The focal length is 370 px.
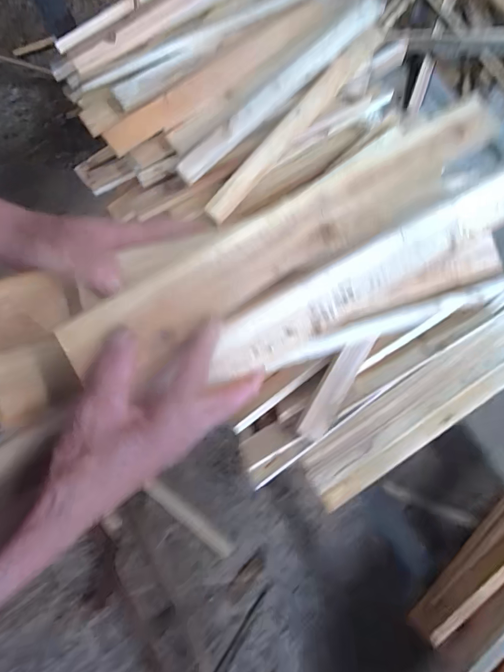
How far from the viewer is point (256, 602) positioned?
35.47 inches

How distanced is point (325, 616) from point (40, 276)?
3.041 ft

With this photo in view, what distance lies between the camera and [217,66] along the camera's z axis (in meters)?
0.564

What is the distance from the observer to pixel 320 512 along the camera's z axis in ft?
2.993

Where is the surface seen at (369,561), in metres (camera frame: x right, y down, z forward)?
(0.246, 0.452, 0.891)

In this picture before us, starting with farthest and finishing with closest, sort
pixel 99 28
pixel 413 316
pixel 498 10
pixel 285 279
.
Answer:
pixel 498 10, pixel 99 28, pixel 413 316, pixel 285 279

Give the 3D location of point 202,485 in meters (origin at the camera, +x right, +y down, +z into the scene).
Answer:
(-0.110, 0.311, 0.899)

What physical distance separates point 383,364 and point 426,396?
12.7 centimetres

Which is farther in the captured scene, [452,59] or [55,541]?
[452,59]

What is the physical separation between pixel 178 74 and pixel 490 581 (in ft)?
3.125

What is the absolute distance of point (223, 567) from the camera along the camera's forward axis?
0.899 meters

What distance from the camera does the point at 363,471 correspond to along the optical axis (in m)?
0.722

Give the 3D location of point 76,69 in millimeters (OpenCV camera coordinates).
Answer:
(-311, -472, 569)

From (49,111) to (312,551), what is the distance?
1212mm

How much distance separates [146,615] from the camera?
89.6 cm

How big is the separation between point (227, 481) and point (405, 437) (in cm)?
40.3

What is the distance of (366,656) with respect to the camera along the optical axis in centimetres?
92.3

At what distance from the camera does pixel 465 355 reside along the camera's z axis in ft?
2.285

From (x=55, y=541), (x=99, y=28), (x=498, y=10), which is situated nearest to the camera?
(x=55, y=541)

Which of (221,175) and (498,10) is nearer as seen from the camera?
(221,175)

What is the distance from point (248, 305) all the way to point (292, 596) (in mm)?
830

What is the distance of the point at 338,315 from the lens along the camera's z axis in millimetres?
312

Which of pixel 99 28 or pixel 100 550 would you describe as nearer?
pixel 99 28
